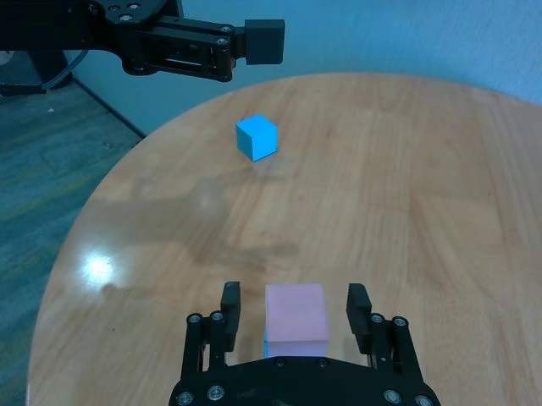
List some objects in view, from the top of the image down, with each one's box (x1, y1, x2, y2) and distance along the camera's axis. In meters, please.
blue cube: [236, 114, 279, 162], 0.324 m
pink cube: [264, 283, 329, 358], 0.156 m

